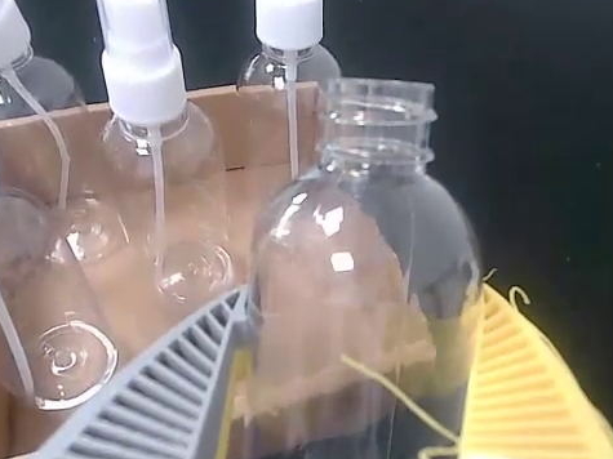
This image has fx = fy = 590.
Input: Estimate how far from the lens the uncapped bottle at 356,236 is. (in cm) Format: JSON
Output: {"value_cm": 9.8}
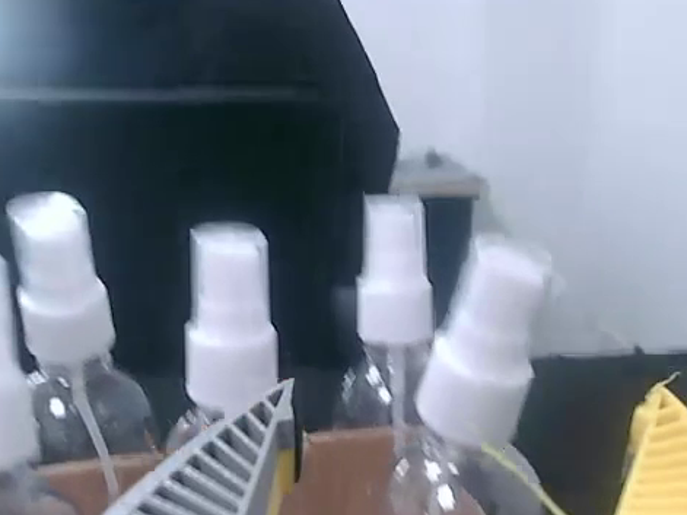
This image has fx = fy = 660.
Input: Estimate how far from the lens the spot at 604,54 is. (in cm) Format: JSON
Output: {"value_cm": 147.7}
